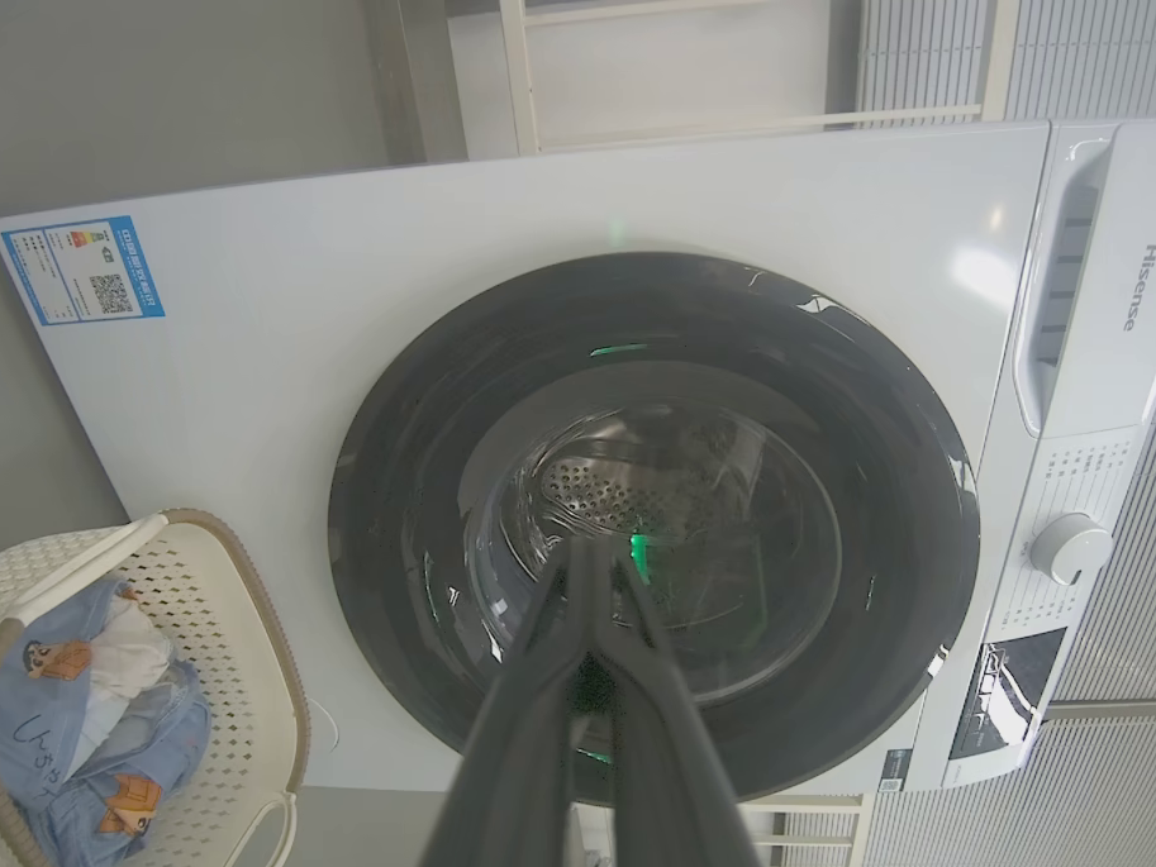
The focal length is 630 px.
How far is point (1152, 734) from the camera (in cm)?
172.8
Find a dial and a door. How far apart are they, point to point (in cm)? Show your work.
Dial: pixel (1069, 548), depth ≈ 47.8 cm
Door: pixel (393, 532), depth ≈ 45.4 cm
Difference across the image ≈ 51.5 cm
Depth difference = 47.8 − 45.4 = 2.4 cm
Distance = √(difference across the image² + depth difference²) = √(51.5² + 2.4²) = 51.6 cm
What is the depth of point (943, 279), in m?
0.399
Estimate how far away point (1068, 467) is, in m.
0.465
